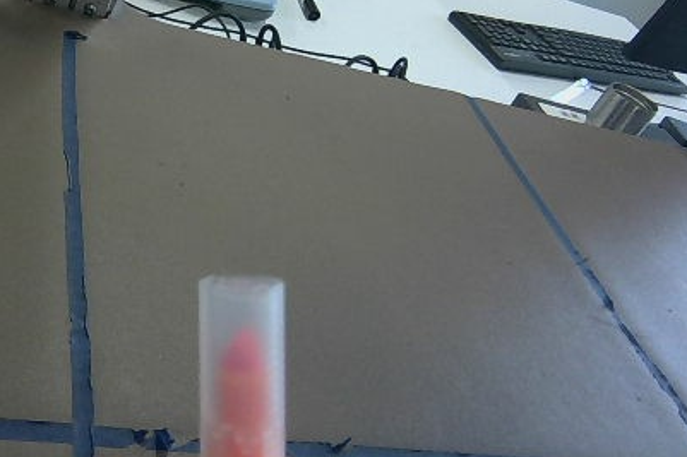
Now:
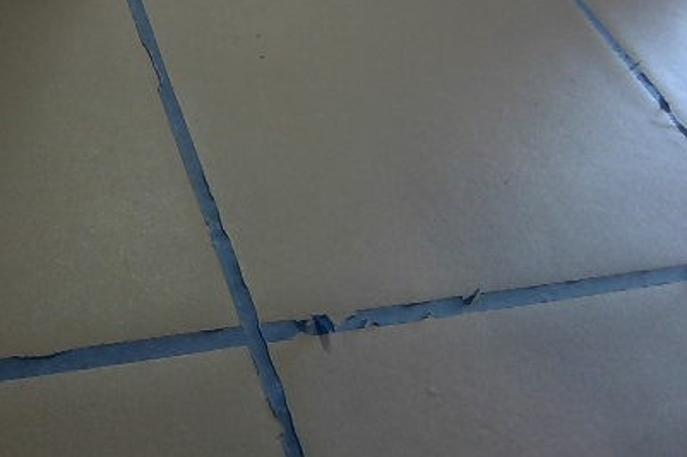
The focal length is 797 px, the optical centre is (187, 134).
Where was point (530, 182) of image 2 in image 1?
[437, 348]
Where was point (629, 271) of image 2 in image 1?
out of view
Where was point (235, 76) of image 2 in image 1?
[148, 195]
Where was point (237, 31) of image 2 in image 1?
[164, 158]
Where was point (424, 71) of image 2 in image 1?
[348, 226]
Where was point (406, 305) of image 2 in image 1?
hidden
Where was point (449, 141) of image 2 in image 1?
[358, 293]
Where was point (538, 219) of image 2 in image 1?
[438, 386]
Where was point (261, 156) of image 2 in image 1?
[150, 270]
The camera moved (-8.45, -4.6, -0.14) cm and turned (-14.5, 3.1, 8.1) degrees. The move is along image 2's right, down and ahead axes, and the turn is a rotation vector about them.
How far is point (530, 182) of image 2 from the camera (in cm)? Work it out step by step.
Same point in image 1: (437, 348)
Lens distortion: small
Corrected for the turn = (437, 348) rotated by (14.5, -3.1, -8.1) degrees = (396, 108)
Disparity in x = 396 - 530 = -134 px
Pixels from centre = 396 - 187 = 209 px
Depth = (focal length * move right - pixels from centre * move ahead) / disparity = (797 * (-8.45) - 209 * (-0.14)) / (-134) = (-6734.65 - (-29.26)) / (-134) = -6705.39 / (-134) = 50.0 cm
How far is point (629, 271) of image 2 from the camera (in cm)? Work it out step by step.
Same point in image 1: out of view, so can't triangulate
Estimated depth ~ 47.2 cm
